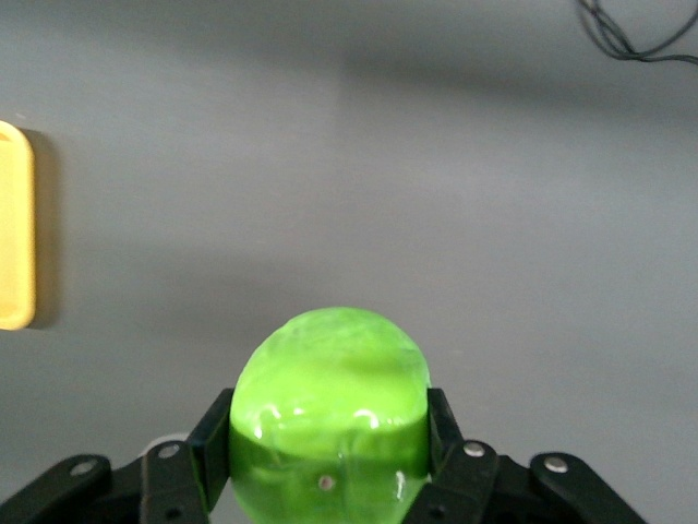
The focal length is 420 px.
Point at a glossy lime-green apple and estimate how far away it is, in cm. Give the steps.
Location: (331, 433)
Edge pixels: (230, 415), (425, 415)
Span in pixels = 425 - 230 = 195 px
Real span ≈ 6.5 cm
Depth = focal length · real span / span in pixels = 420 · 6.5 / 195 = 14.0 cm
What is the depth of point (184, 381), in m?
0.581
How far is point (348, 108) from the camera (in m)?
0.496
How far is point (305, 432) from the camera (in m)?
0.128
